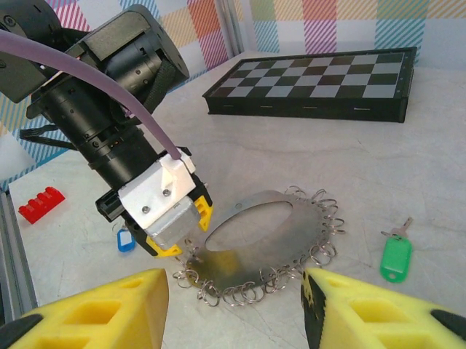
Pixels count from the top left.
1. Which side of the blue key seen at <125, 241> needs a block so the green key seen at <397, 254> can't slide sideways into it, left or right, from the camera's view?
right
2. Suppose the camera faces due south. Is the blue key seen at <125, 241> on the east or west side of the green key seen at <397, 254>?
east
